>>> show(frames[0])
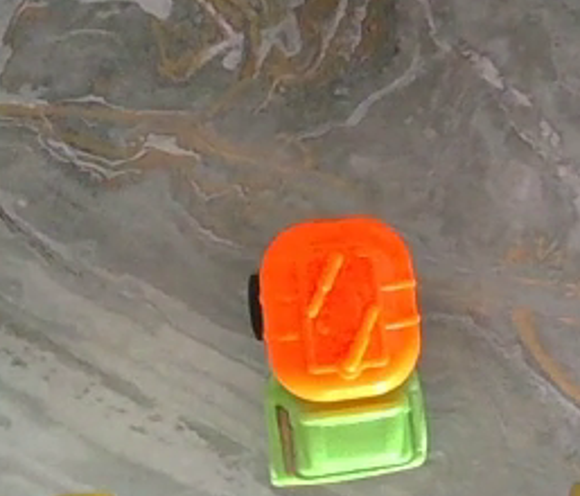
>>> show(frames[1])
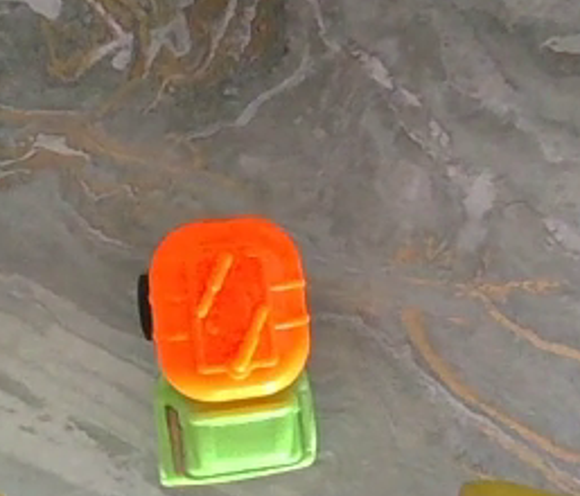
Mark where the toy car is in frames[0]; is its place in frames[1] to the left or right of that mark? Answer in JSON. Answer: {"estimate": "left"}
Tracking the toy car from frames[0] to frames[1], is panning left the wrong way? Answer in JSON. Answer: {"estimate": "no"}
